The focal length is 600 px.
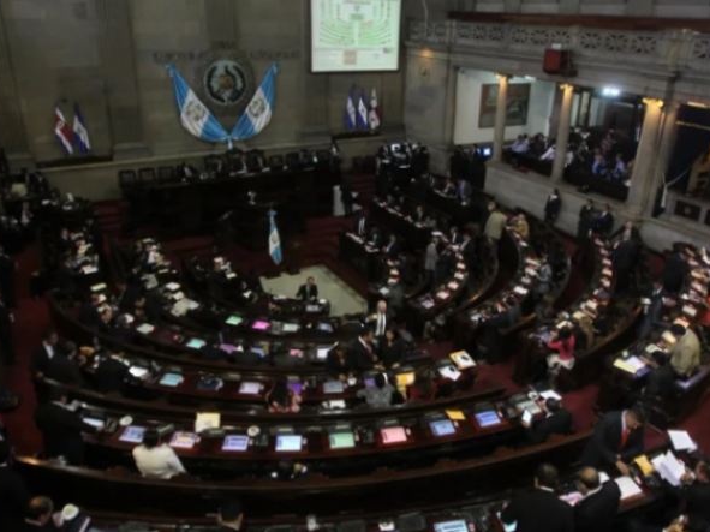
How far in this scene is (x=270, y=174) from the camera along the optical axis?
1944cm

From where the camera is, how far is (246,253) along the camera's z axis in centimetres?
1820

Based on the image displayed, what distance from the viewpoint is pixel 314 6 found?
67.2 ft

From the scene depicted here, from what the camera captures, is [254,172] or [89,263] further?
[254,172]

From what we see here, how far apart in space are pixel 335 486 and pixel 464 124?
19.1m

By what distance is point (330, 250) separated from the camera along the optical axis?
1870 cm

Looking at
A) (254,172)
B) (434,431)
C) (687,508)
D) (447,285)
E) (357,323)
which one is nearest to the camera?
(687,508)

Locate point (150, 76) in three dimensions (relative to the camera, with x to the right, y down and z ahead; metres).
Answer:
(-6.52, -6.08, 19.59)

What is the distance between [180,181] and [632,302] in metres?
13.2

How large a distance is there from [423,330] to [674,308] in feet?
16.0

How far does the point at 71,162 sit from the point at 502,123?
13.9 m

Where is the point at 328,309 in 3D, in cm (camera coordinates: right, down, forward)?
(-58, 96, 1340)

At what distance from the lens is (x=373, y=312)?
13395mm

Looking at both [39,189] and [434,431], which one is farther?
[39,189]

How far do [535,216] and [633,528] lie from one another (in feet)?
39.7

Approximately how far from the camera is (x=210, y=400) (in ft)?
29.2

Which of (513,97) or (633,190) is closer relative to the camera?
(633,190)

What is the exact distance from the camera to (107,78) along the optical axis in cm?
1900

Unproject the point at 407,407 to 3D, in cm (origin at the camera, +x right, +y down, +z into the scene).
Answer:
(73, 196, 825)

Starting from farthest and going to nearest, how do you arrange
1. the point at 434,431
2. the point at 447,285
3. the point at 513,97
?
1. the point at 513,97
2. the point at 447,285
3. the point at 434,431

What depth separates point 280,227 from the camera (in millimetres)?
18986

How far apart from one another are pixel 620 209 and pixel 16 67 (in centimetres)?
1769

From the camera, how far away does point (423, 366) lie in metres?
9.61
